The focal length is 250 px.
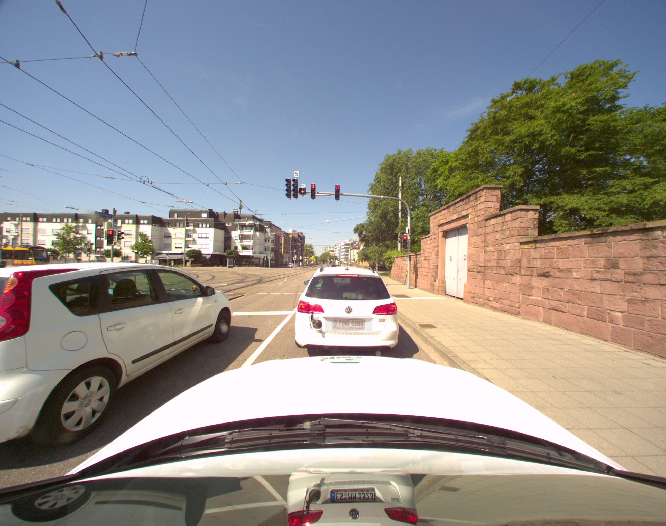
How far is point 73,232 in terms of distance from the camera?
54.1 metres

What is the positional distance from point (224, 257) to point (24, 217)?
47.2 metres

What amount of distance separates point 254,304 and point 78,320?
686cm

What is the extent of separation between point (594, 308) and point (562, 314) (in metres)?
0.72

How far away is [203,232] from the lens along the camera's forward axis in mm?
65111

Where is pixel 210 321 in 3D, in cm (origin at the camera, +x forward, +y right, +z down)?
(432, -220, 102)

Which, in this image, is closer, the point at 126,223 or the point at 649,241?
the point at 649,241

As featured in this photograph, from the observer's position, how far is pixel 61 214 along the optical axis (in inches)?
2416

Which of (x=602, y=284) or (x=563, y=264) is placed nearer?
(x=602, y=284)

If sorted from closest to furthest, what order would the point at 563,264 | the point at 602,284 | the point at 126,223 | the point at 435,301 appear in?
the point at 602,284, the point at 563,264, the point at 435,301, the point at 126,223

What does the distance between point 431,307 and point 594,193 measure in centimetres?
1060

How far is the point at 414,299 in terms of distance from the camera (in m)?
9.92

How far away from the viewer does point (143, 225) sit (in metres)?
61.9

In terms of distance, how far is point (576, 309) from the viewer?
16.0ft

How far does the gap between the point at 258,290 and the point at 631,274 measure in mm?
13276

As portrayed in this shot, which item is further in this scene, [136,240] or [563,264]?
[136,240]

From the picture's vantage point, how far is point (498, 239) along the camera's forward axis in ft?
23.6

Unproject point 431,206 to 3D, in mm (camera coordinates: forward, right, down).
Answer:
(22868, 8605, -5006)

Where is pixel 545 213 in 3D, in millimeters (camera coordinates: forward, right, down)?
(12643, 10531, -2406)

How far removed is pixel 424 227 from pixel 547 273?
15457mm

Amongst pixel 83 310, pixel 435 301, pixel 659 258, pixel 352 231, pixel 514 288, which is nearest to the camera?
pixel 83 310

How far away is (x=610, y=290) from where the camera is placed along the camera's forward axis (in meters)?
4.29

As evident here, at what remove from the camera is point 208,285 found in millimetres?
4319
